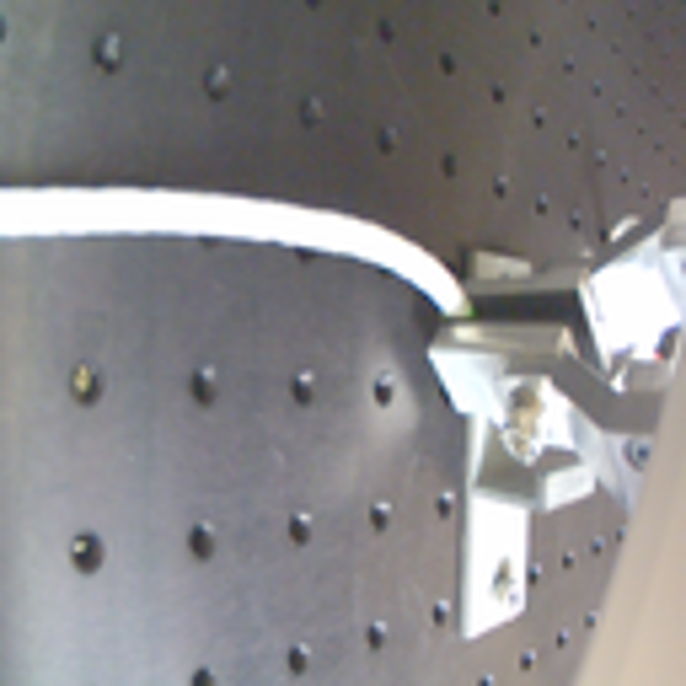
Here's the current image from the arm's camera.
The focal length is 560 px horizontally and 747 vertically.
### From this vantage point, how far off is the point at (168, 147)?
Somewhere near 0.110 m.

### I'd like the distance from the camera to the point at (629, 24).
It's roughly 0.252 m from the lens.

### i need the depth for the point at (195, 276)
The depth is 0.113 m.

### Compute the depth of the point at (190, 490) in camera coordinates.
Approximately 0.112 m.

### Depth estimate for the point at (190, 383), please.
Estimated at 0.113 m.

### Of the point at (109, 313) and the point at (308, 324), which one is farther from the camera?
Farther: the point at (308, 324)

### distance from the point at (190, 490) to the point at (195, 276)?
About 0.033 m apart.

